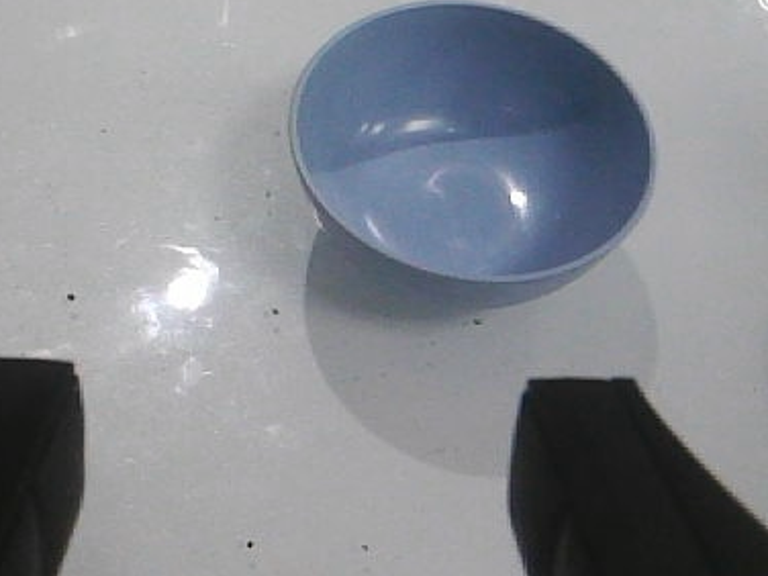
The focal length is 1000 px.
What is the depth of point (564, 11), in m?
0.490
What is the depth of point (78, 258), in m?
0.395
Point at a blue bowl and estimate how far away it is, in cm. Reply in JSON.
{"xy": [464, 137], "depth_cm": 43.3}
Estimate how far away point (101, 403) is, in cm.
35.9
